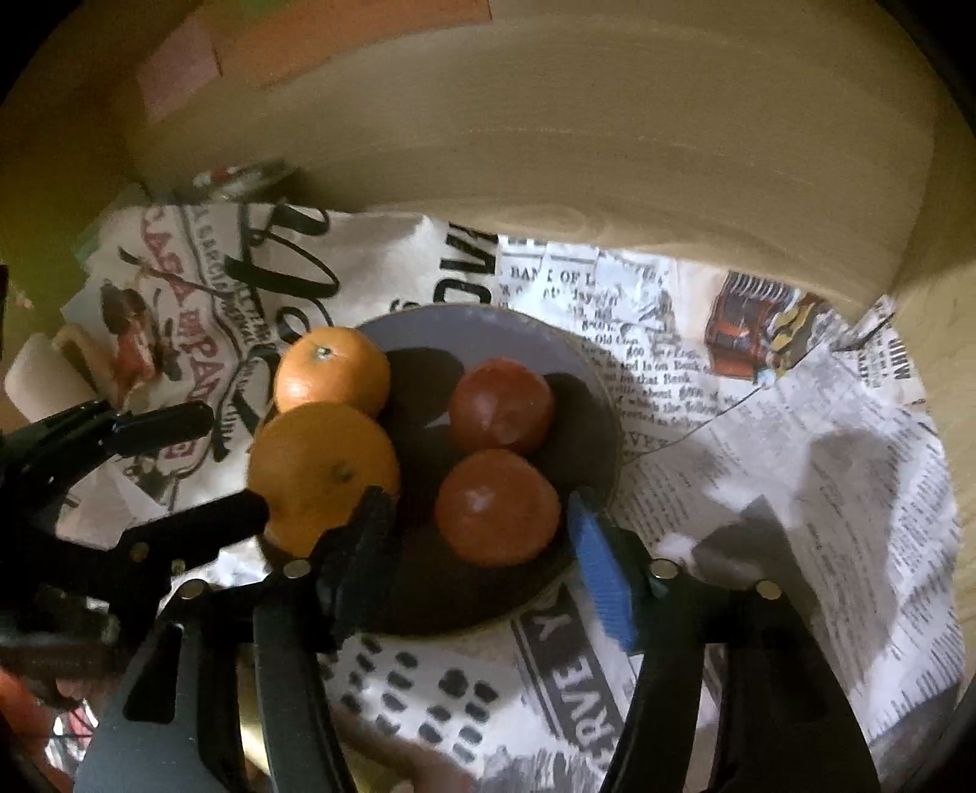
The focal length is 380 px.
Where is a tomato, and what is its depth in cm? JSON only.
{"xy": [496, 510], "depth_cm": 12.6}
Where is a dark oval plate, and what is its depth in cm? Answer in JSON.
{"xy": [438, 593], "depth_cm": 14.2}
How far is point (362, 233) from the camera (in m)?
0.229
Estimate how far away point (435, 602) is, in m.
0.138
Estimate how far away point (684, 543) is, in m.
0.145
